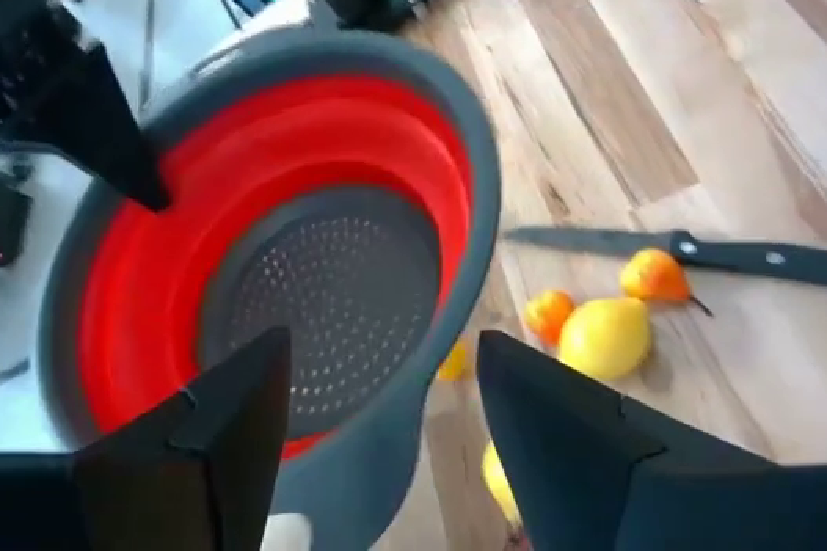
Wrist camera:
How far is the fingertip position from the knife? about 0.275 metres
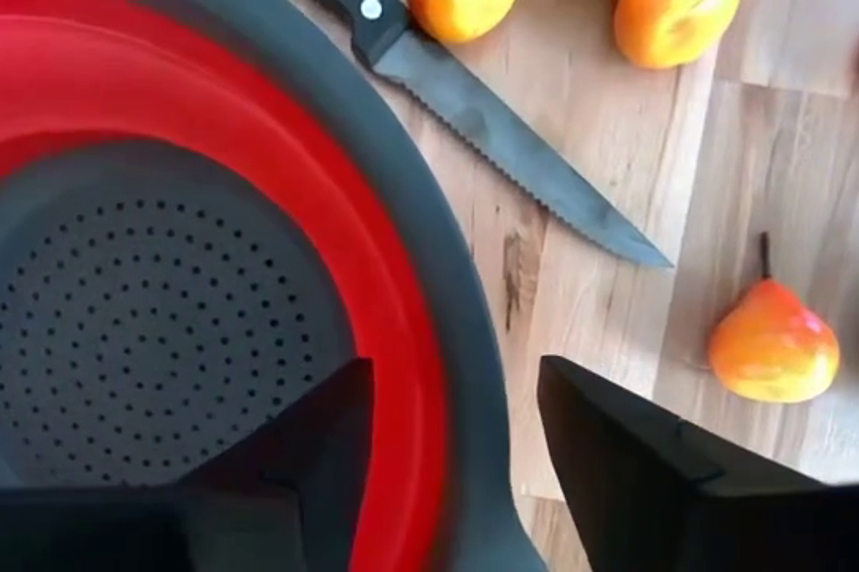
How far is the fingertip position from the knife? about 0.101 metres
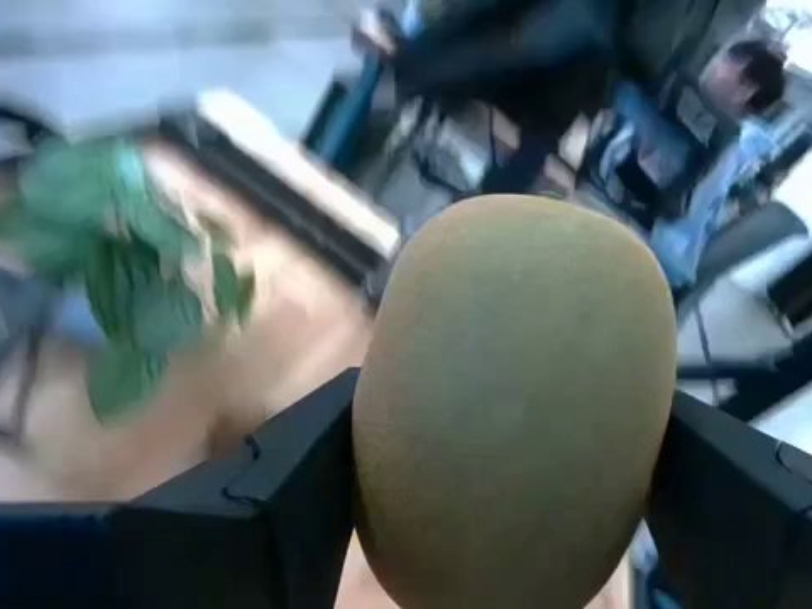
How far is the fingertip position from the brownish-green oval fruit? about 0.035 metres
